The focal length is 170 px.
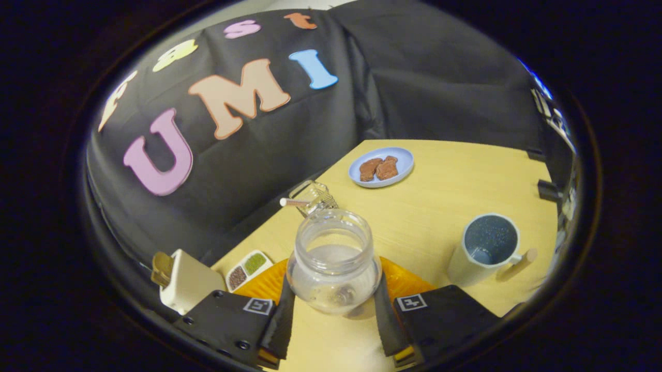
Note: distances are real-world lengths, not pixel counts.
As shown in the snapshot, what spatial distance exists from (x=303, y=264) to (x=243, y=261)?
38.0 centimetres

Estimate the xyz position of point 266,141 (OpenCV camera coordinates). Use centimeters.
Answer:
(-26.3, -22.1, 57.4)

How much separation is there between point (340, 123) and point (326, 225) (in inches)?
31.08

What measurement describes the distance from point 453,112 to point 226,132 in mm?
1161

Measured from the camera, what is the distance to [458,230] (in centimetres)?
26.2

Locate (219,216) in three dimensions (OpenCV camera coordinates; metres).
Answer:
(-0.431, 0.102, 0.513)

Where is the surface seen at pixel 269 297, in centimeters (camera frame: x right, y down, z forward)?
(-4.0, 7.3, 7.8)

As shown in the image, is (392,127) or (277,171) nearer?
(277,171)

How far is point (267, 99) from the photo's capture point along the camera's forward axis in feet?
1.721

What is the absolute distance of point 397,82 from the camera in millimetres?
819

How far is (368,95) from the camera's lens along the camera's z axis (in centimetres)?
90.0

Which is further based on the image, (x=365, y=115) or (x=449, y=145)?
(x=365, y=115)

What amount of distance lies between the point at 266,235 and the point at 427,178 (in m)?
0.485

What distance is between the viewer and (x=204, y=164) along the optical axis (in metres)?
0.443

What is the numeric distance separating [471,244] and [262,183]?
66.4 centimetres

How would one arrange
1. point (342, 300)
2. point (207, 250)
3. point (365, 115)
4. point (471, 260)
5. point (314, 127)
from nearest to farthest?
point (342, 300), point (471, 260), point (207, 250), point (314, 127), point (365, 115)

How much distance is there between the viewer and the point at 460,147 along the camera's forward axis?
496 millimetres

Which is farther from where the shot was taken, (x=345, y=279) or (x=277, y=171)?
(x=277, y=171)

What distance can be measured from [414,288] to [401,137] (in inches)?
47.90

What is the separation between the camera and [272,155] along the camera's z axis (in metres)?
0.607

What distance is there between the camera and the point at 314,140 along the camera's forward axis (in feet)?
2.322

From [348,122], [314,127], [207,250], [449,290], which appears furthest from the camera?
[348,122]

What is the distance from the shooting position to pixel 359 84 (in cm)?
82.6
